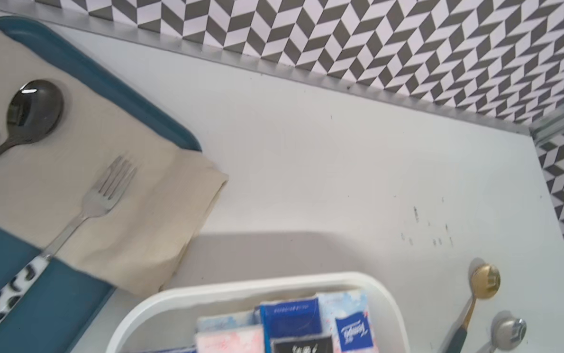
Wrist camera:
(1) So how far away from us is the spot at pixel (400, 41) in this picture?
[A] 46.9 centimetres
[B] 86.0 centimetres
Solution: A
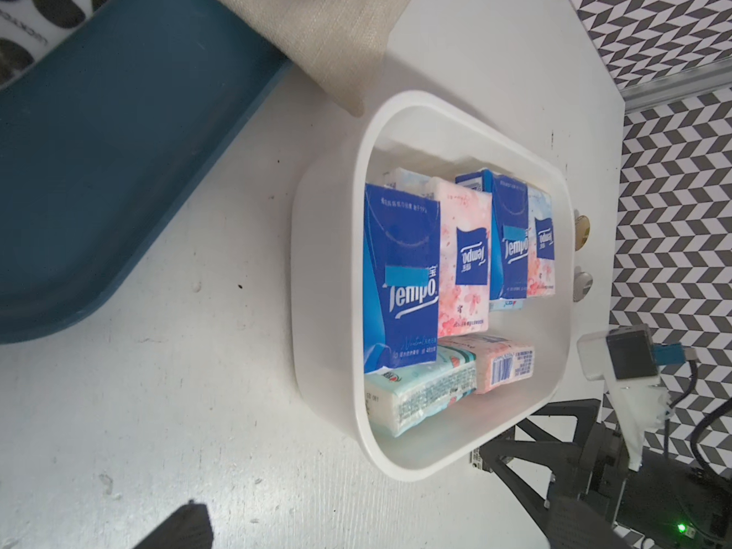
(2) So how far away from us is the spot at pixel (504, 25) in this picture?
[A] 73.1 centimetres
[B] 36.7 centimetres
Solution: B
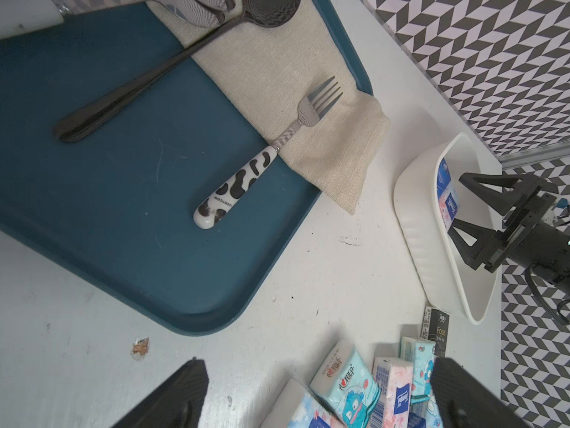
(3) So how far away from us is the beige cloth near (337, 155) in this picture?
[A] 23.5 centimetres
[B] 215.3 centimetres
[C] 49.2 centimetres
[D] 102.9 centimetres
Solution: A
